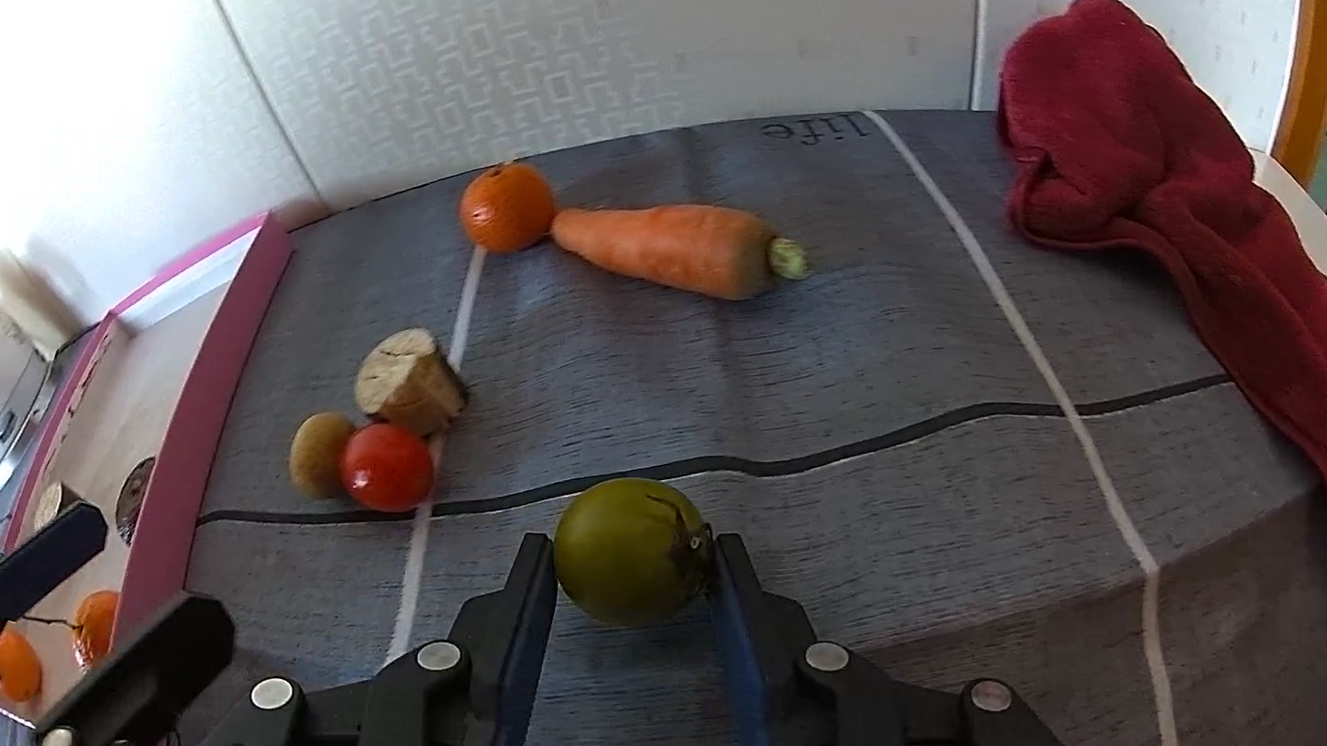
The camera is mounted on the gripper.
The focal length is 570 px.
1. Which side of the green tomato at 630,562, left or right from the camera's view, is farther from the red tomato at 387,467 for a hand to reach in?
right
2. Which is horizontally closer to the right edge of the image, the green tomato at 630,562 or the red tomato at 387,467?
the green tomato
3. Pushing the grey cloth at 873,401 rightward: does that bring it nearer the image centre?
no
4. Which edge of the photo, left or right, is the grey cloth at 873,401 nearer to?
right
